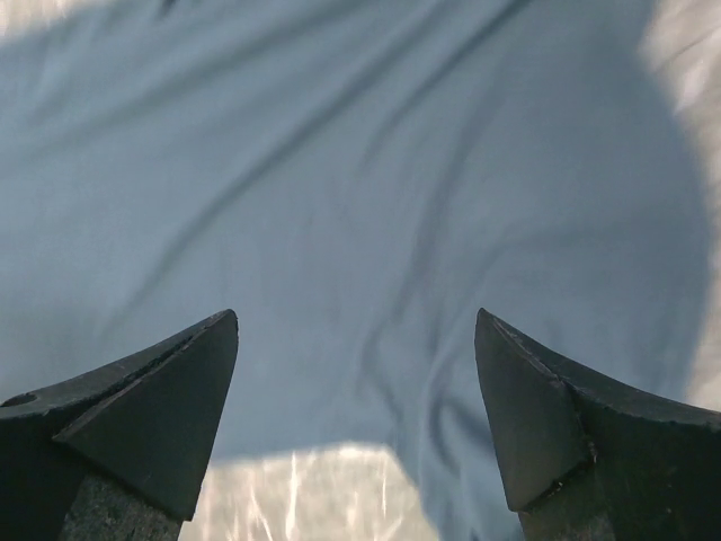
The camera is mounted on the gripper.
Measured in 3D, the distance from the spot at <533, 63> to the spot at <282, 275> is 22 centimeters.
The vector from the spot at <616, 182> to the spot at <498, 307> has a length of 10 centimeters.
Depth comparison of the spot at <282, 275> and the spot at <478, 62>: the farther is the spot at <282, 275>.
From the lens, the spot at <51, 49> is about 36 centimeters away.
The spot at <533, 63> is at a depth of 26 centimeters.
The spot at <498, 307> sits 29 centimeters from the camera.
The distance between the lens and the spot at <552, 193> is 27 centimeters.
